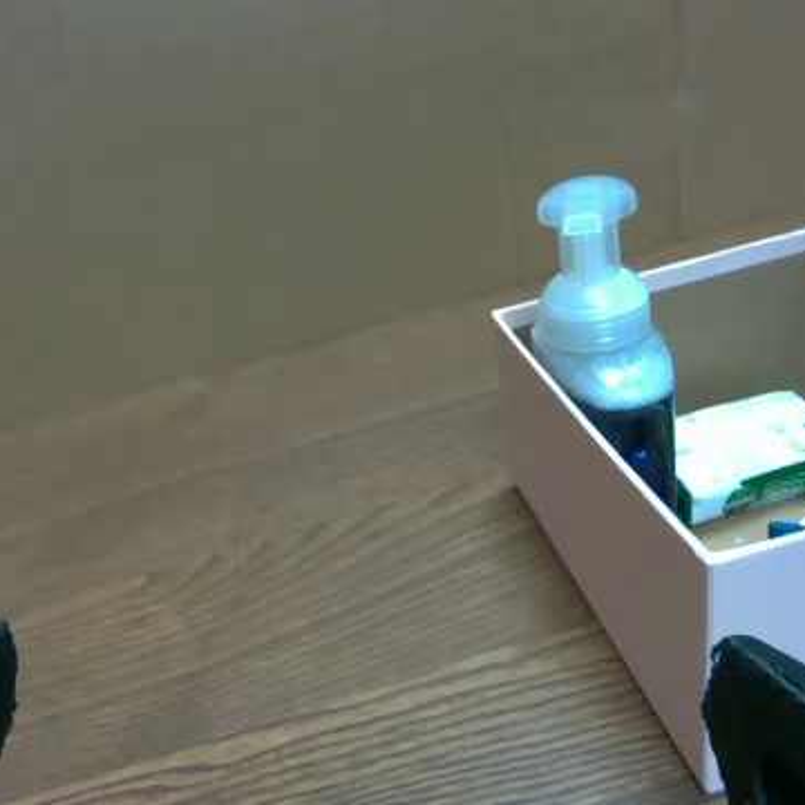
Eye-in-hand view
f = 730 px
### Give the straight-line distance between the white cap at (595,294) and the tool tip. Answer in cm.
About 21.3 cm

### left or right of the gripper, the bottle at (602,349)?
Right

### how far ahead of the gripper tips is the bottle at (602,349) along its axis
Answer in cm.
About 18.7 cm

